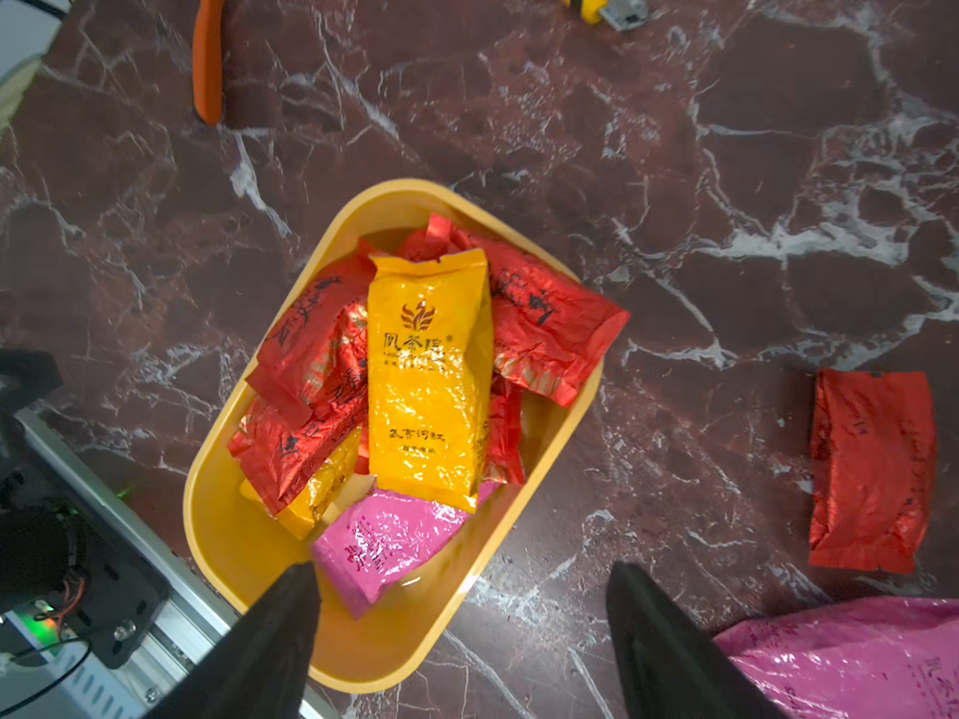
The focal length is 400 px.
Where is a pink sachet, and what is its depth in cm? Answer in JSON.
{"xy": [392, 530], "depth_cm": 24.6}
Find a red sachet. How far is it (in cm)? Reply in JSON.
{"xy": [872, 443], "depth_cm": 21.2}
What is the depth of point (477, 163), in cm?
27.8
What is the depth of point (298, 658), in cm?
8.6
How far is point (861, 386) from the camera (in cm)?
22.3
